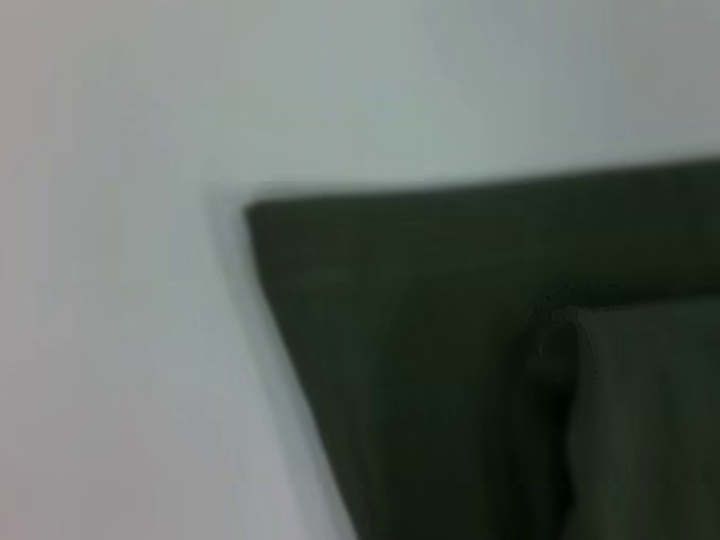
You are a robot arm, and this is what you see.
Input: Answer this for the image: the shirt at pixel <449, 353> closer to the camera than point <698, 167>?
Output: yes
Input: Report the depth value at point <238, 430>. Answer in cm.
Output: 19.1 cm
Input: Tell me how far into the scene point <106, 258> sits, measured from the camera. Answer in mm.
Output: 192 mm
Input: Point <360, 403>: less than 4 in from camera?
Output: no
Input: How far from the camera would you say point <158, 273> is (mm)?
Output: 195 mm
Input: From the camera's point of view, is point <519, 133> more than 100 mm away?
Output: yes
